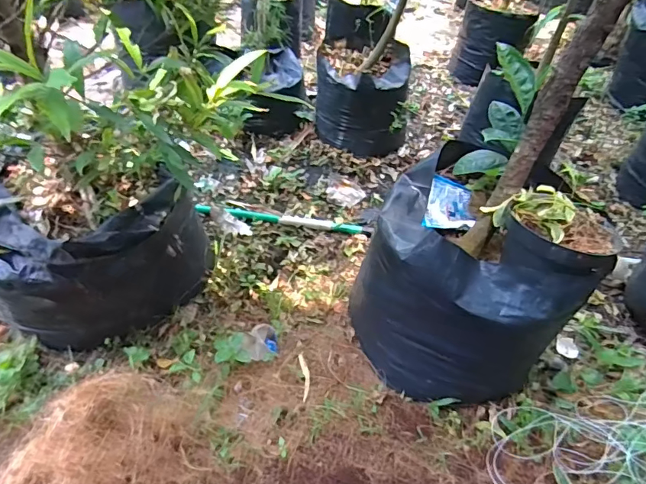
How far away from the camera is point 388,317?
2.407 ft

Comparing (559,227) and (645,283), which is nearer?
(559,227)

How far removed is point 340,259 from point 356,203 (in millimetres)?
229

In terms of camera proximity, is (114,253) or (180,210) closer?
(114,253)

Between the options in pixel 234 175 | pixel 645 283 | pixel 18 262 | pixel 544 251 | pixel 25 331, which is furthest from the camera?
pixel 234 175

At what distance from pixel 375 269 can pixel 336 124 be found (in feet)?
2.265

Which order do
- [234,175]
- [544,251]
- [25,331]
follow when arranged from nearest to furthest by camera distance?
[544,251], [25,331], [234,175]

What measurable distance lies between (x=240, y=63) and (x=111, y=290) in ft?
1.426

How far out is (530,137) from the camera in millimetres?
595

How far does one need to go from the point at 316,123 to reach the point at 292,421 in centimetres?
91.5

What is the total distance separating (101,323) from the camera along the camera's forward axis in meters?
0.769

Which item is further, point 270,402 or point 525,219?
point 270,402

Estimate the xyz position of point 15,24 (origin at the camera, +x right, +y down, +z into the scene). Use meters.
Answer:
(-0.412, -0.292, 0.608)

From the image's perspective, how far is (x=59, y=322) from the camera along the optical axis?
74.6cm

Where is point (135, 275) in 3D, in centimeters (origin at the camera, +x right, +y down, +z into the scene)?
(-30.6, 5.4, 74.0)

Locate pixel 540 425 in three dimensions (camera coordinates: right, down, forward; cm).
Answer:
(34.4, 29.0, 71.7)

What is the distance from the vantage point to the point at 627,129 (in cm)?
161.4

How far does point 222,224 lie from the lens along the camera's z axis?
106.9cm

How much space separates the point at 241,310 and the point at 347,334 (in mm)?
213

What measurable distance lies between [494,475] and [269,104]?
3.663ft

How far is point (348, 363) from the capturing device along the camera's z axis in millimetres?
814

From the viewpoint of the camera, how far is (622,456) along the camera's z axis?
0.690 metres

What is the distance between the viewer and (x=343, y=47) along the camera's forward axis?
137.2 centimetres
